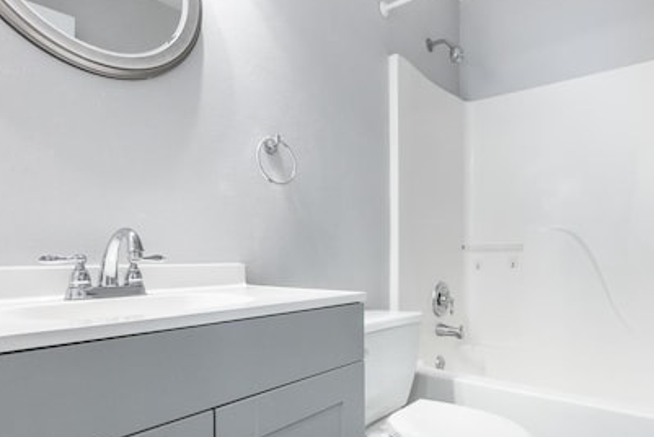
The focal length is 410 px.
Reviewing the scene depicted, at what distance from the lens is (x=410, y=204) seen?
81.2 inches

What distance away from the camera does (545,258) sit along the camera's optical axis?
84.4 inches

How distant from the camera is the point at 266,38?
1.49 m

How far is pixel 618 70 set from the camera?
2.02 m

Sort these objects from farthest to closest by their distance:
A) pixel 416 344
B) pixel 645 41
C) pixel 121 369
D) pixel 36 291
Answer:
1. pixel 645 41
2. pixel 416 344
3. pixel 36 291
4. pixel 121 369

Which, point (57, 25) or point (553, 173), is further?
point (553, 173)

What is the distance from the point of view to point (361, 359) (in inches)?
39.5

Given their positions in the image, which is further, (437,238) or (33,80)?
(437,238)

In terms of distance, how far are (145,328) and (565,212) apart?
2.19 meters

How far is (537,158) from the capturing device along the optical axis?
2261 mm

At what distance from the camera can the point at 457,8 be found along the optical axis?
2700mm

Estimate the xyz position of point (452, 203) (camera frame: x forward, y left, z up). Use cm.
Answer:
(240, -78, 9)

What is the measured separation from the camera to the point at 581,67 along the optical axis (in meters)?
2.19

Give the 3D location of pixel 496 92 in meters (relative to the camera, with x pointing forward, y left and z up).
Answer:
(2.53, -1.09, 0.79)

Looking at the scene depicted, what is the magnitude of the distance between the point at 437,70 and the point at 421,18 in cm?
30

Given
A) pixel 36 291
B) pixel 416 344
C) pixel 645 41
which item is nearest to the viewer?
pixel 36 291

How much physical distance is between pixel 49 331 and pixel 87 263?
515mm

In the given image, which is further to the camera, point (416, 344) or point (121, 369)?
point (416, 344)

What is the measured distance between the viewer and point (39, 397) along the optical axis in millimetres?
548

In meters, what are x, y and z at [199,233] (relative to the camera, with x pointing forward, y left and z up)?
(1.24, 0.35, -0.05)

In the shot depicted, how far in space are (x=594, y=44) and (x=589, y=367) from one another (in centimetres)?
176

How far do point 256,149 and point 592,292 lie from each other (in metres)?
1.84

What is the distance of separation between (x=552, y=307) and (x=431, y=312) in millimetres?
688
